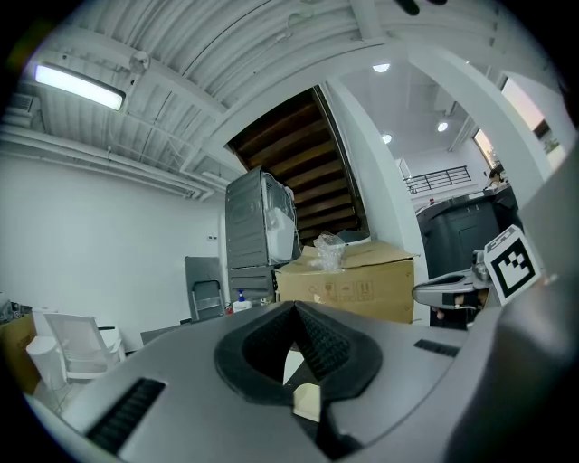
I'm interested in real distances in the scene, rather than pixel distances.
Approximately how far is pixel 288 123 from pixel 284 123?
0.139 feet

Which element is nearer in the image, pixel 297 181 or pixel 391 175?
pixel 391 175

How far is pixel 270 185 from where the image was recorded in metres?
1.131

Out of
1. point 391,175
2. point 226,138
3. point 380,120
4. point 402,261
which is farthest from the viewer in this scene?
point 380,120

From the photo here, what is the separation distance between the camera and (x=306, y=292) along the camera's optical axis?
0.494m

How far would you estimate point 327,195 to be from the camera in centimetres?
193.4

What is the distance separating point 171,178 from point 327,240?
227.4 cm

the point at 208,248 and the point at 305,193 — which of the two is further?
the point at 208,248

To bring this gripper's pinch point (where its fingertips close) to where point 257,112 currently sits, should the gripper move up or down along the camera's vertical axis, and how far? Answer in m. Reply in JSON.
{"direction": "up", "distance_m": 1.290}

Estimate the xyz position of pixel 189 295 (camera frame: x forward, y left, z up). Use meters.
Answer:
(1.664, 1.529, -0.944)

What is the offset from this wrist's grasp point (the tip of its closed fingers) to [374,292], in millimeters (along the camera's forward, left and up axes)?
(270, -257, -140)

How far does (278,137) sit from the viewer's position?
4.918ft

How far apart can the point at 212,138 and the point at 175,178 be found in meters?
0.888

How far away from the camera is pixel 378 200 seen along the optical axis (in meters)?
0.872

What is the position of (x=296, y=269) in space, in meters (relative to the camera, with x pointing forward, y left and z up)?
(0.591, -0.021, -0.166)

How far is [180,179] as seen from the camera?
1.652 meters

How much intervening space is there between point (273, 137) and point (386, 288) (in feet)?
6.026

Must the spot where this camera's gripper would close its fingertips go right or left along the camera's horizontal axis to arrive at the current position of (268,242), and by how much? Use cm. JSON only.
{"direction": "left", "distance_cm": 17.6}

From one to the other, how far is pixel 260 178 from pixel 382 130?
15.405 ft

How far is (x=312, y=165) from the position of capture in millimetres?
1683

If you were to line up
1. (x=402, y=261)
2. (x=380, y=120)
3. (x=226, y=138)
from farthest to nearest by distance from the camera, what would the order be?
(x=380, y=120)
(x=226, y=138)
(x=402, y=261)

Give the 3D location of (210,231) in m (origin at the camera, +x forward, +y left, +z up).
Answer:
(2.421, 1.573, 0.029)

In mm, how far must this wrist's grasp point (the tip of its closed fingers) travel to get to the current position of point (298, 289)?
436

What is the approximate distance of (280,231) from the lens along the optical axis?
1.051 metres

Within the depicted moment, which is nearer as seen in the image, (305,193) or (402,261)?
(402,261)

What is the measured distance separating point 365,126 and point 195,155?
76.72 inches

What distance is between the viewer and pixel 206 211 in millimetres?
2429
